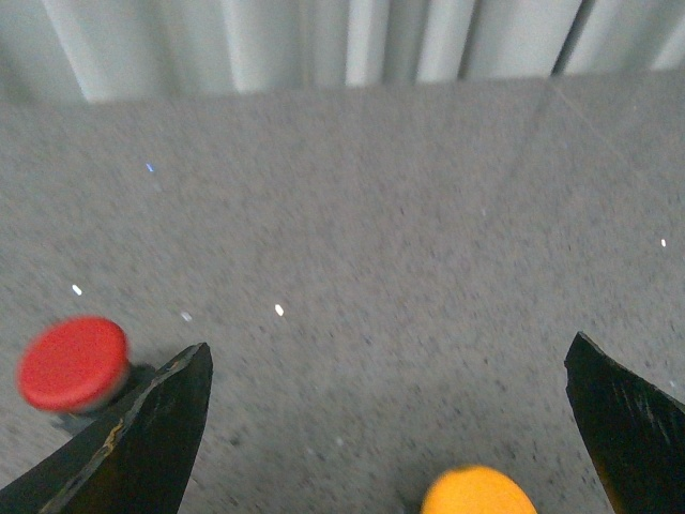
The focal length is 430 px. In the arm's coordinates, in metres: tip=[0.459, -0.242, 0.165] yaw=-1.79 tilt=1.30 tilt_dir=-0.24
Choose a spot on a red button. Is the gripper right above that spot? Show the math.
Red button: pixel (75, 363)
Spot straight below the gripper: (342, 507)
Error right in the image: about -0.102 m
Error up in the image: about 0.024 m
Image right, in the arm's axes = (cos(yaw), sin(yaw)) = (cos(-1.79), sin(-1.79)) = (-0.217, -0.976)
Image up, in the arm's axes = (-sin(yaw), cos(yaw)) = (0.976, -0.217)
Move = error right * image right + error up * image up = -0.102 * (-0.217, -0.976) + 0.024 * (0.976, -0.217) = (0.046, 0.094) m
Goal = tip + move = (0.459, -0.242) + (0.046, 0.094) = (0.505, -0.148) m
Distance to move = sqrt(0.046^2 + 0.094^2) = 0.105 m
Lined up (within 0.02 m)? 0.105 >= 0.02, so no
